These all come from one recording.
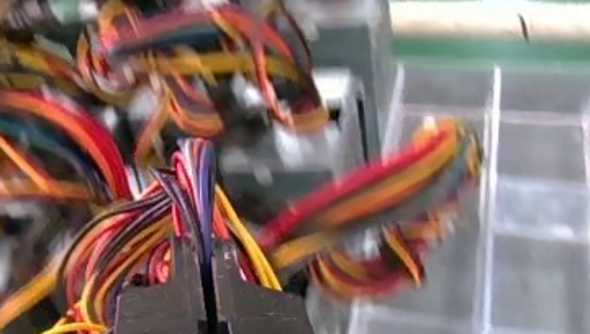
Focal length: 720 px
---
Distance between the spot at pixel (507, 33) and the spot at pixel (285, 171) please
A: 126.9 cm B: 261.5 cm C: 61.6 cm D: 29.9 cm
D

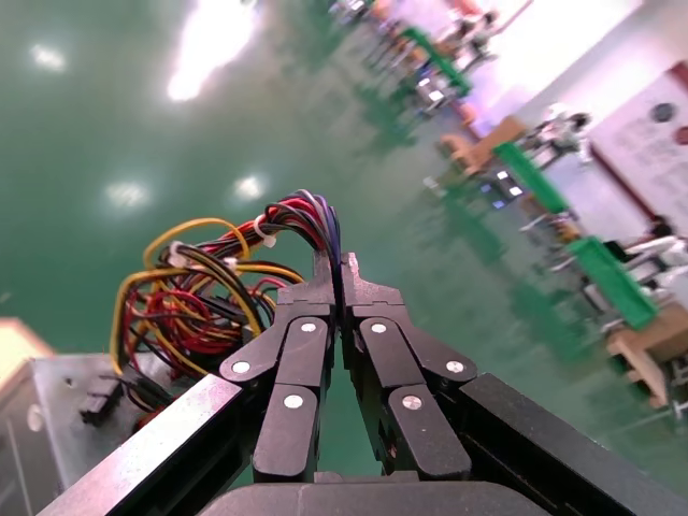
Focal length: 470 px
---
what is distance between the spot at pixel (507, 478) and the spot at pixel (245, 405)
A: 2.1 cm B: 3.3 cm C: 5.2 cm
C

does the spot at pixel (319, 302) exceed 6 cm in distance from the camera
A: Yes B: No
A

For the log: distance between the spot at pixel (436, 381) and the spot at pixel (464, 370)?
0.7 cm

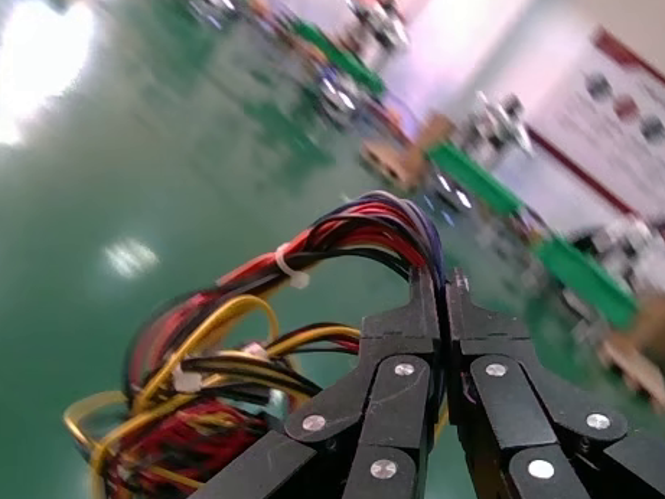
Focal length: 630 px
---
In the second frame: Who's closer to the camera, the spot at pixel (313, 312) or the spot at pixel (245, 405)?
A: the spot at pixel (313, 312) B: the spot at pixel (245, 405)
B

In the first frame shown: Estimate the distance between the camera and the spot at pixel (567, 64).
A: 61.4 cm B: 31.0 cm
A

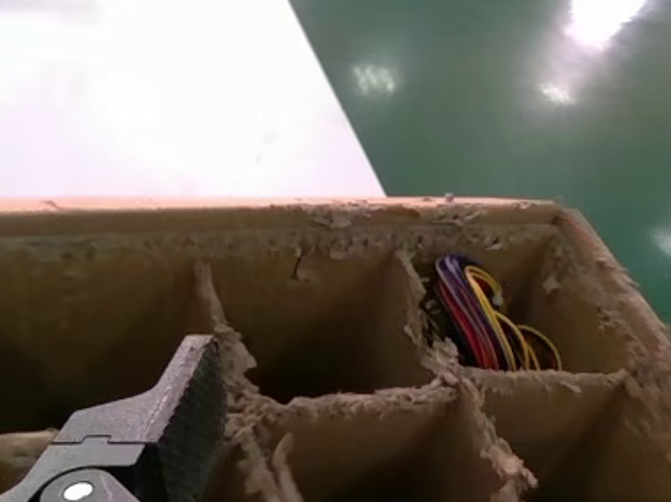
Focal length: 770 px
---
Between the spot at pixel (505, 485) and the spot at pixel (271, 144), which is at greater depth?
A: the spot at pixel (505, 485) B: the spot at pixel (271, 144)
B

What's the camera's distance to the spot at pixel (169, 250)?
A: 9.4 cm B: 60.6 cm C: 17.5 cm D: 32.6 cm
D

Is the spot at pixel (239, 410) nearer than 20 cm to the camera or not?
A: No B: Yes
A

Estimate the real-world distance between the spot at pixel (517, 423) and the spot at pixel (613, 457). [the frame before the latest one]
1.5 cm

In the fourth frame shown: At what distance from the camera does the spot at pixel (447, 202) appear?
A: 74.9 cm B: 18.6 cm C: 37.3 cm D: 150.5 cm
C

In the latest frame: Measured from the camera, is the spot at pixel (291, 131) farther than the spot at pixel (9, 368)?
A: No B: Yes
B

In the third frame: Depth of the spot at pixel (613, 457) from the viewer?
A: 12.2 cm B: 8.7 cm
B

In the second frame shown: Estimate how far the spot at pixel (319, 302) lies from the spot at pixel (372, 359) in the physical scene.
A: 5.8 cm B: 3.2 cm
B

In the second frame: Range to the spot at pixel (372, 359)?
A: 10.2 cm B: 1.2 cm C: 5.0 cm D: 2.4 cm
A

